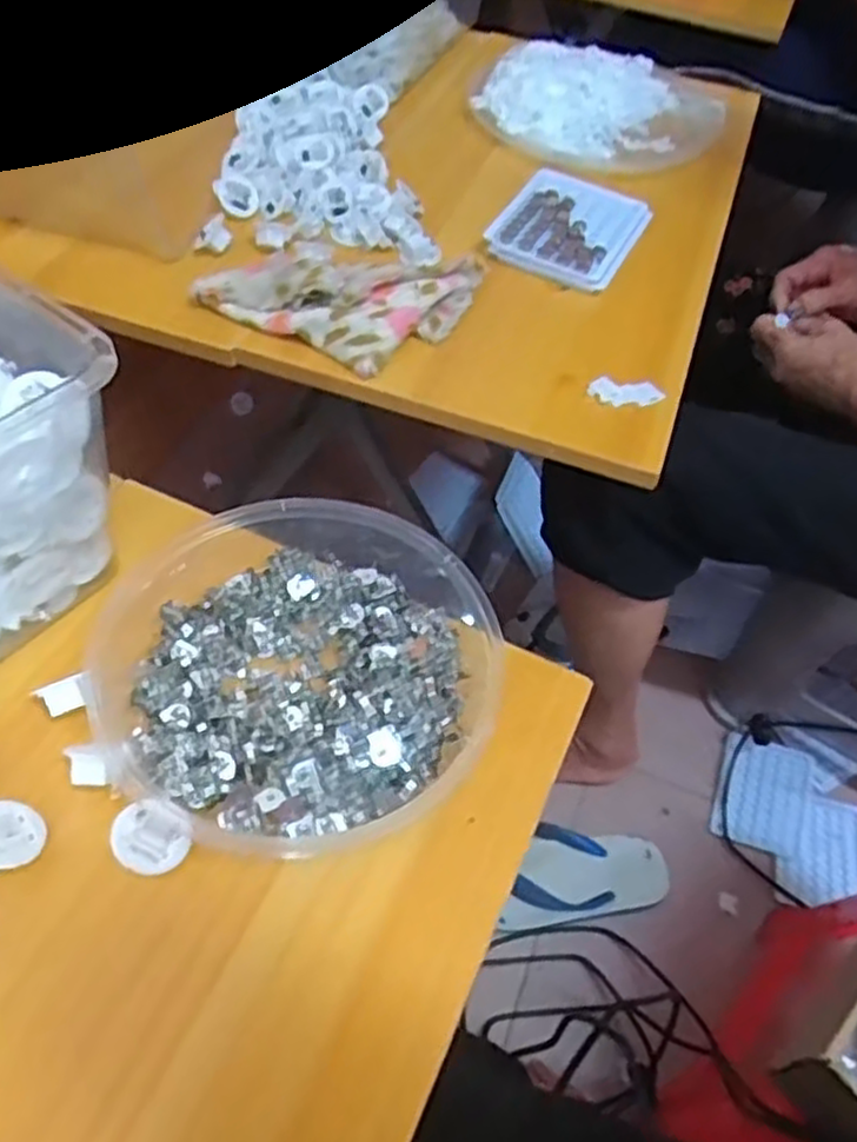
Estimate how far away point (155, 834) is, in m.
0.359
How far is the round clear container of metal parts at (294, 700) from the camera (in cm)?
40.8
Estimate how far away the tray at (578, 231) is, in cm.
67.4
